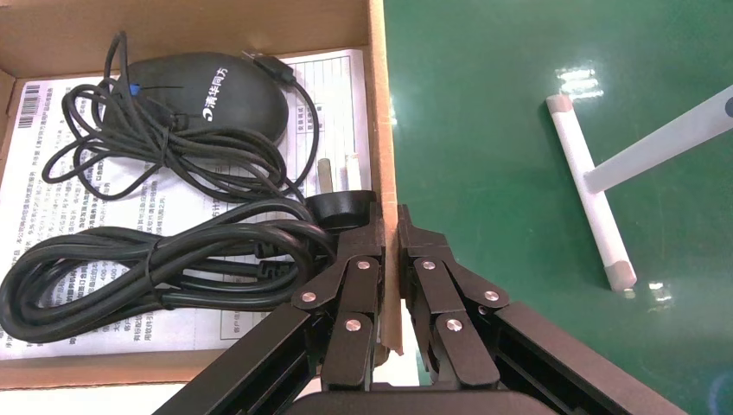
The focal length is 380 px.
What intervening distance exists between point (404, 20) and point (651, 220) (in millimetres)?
676

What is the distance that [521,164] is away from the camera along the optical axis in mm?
787

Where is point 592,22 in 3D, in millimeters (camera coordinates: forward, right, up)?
(868, 520, 439)

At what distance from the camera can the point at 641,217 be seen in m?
0.754

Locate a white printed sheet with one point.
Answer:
(53,199)

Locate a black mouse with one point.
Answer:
(207,92)

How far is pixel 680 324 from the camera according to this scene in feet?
2.343

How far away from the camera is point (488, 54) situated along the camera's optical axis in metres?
0.841

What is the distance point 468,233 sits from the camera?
0.754 meters

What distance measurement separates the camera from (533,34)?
855mm

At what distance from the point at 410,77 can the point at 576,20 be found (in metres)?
0.423

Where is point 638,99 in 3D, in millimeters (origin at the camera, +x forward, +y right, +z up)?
(833, 601, 250)

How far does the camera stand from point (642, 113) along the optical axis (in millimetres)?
827

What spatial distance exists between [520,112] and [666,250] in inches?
15.70

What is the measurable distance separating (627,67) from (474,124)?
39.1 centimetres

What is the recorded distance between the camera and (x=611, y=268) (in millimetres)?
730
